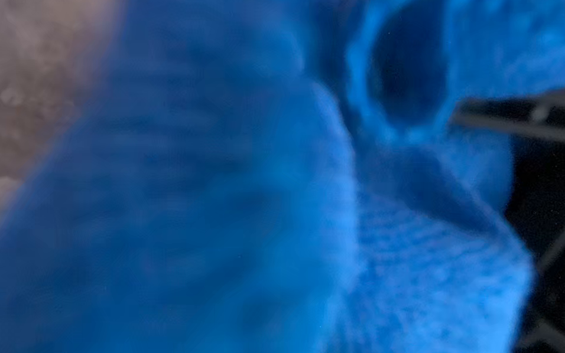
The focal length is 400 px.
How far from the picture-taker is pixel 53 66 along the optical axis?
6.0 centimetres

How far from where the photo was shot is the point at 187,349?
0.055m

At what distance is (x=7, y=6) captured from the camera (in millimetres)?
51

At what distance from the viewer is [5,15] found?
0.168 ft

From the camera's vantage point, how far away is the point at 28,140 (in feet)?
0.196

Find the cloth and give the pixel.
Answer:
(170, 217)

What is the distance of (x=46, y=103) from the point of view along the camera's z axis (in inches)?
2.39
